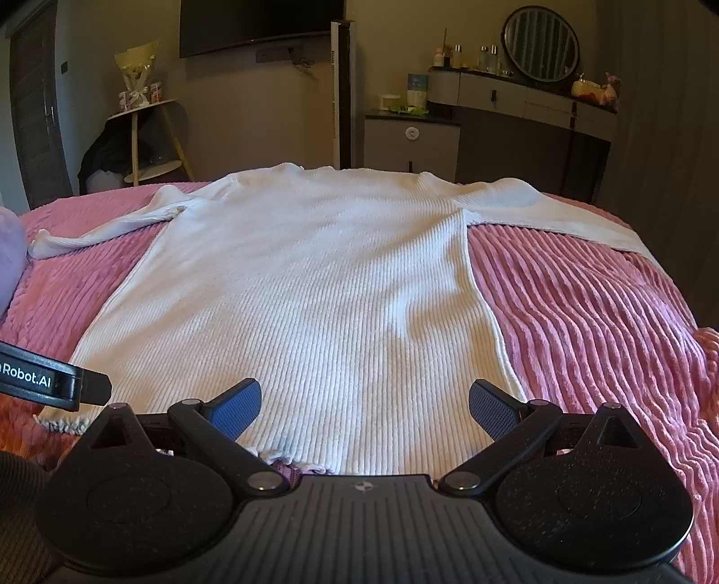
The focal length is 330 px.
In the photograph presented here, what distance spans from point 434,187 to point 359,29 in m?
1.404

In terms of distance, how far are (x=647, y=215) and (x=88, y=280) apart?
4.957 feet

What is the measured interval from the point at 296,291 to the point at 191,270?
0.114m

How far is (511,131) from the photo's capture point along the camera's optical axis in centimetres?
145.5

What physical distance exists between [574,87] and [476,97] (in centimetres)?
60.7

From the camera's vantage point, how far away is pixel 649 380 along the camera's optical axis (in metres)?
0.200

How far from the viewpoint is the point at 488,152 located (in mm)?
1554

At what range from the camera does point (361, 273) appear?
288mm

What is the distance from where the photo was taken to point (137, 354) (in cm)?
20.2

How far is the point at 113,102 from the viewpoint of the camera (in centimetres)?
144.4

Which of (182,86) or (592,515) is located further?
(182,86)

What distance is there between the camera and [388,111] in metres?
1.327

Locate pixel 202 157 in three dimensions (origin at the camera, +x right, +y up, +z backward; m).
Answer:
(-1.045, 0.939, -1.792)

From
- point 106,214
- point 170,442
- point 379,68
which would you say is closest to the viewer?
point 170,442

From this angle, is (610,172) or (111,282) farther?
(610,172)

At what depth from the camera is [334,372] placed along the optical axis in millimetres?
207

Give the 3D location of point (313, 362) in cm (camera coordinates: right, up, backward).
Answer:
(-3.4, -3.6, -21.0)

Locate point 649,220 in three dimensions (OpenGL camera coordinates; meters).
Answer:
(1.036, 0.316, -0.886)

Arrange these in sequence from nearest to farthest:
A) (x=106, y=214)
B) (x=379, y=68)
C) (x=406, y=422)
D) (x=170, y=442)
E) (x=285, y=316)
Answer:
(x=170, y=442) < (x=406, y=422) < (x=285, y=316) < (x=106, y=214) < (x=379, y=68)

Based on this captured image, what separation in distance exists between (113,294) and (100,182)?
2.020 metres

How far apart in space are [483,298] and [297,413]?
0.187m

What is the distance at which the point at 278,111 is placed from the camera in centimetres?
161.2

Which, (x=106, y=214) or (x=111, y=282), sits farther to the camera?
(x=106, y=214)
